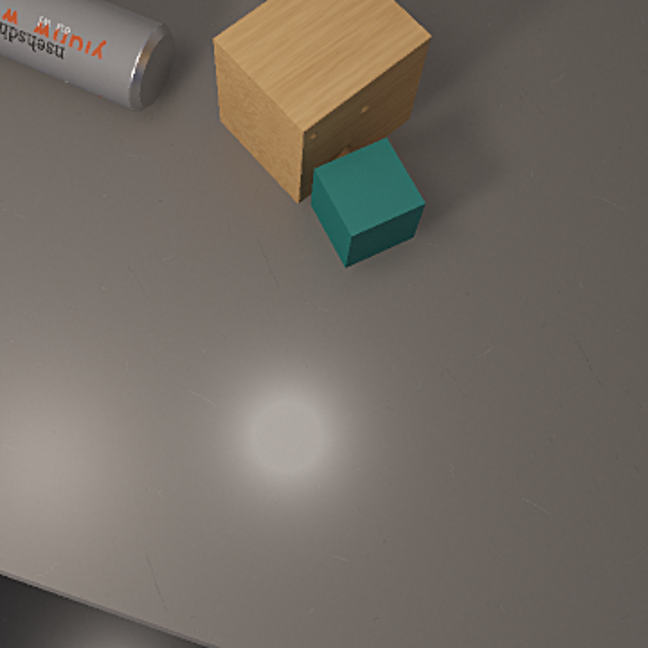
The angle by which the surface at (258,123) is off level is 90°.
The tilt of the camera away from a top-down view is 19°.
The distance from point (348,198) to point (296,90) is 6.5 cm.
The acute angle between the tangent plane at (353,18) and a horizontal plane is 0°.
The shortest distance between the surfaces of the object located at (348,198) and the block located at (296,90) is 0.5 cm.
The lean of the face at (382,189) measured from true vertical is 90°.
